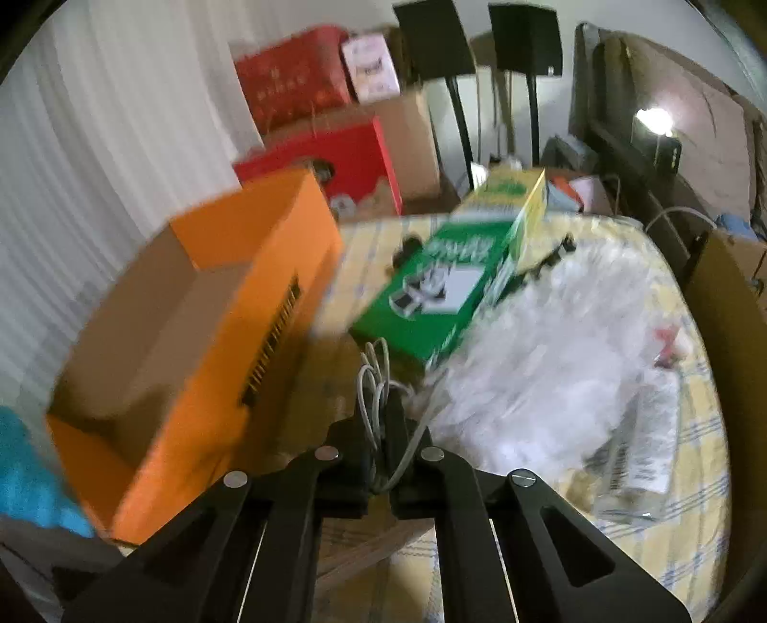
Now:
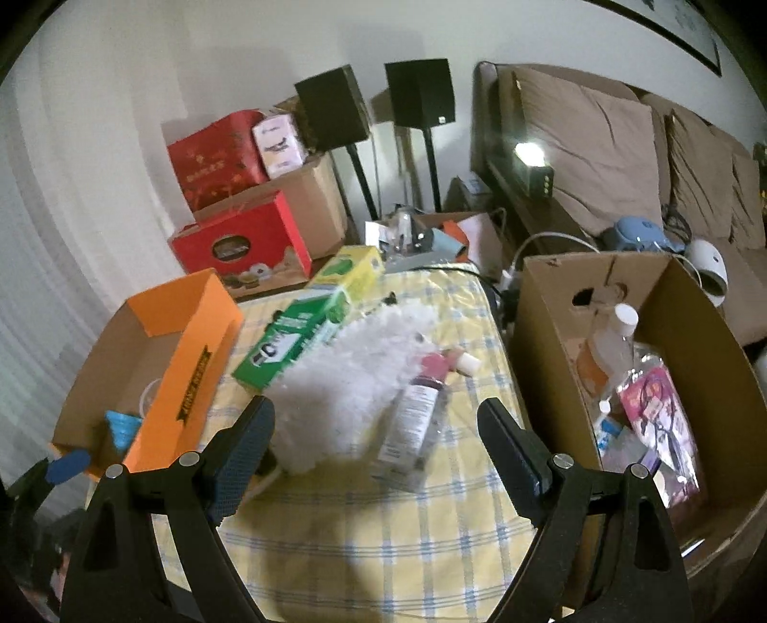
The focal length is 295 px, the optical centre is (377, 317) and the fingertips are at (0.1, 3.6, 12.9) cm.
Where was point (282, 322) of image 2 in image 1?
[436, 248]
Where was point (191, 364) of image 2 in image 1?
[271, 304]
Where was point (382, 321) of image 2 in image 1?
[612, 267]
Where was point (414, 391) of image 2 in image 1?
[656, 377]
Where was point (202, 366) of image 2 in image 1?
[287, 310]
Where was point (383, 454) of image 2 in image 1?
[632, 478]
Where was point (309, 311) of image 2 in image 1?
[487, 237]
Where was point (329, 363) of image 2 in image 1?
[559, 319]
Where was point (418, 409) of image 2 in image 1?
[667, 405]
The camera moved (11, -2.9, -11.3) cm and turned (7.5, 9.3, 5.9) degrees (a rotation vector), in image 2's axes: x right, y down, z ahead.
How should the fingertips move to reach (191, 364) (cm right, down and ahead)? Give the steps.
Match in image 1: (271, 304)
Lens distortion: too large to triangulate
Depth by eye: about 27.0 cm
Right of the camera: about -20.1 cm
Down from the camera: about 5.1 cm
From the fingertips = (right, down, depth) - fingertips = (-20.1, 5.1, 27.0) - (0.1, 3.6, 12.9) = (-20.2, 1.5, 14.1) cm
Would closing now pinch that exact spot? no
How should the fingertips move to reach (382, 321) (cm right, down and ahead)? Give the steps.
Match in image 1: (612, 267)
Lens distortion: too large to triangulate
Depth by eye: about 27.3 cm
Right of the camera = (x - centre x) * depth / focal length = (382 - 377) * 27.3 / 295 = 0.5 cm
Down from the camera = (y - centre y) * depth / focal length = (321 - 317) * 27.3 / 295 = 0.4 cm
From the fingertips = (right, down, depth) - fingertips = (0.5, 0.4, 27.3) - (0.1, 3.6, 12.9) = (0.4, -3.2, 14.4) cm
Would closing now pinch that exact spot? no
